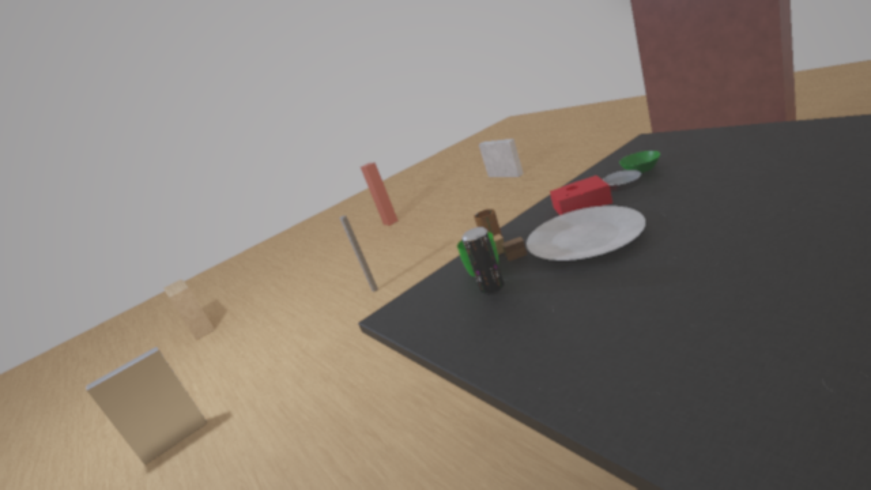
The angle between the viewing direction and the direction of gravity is 69°.
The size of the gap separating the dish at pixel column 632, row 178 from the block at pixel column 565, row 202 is 1.8 centimetres.
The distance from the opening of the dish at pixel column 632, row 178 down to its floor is 1.5 centimetres.
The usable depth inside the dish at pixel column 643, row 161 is 3.0 centimetres.
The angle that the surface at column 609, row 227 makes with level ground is 2°.
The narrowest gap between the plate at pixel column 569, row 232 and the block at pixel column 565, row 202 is 1.5 centimetres.
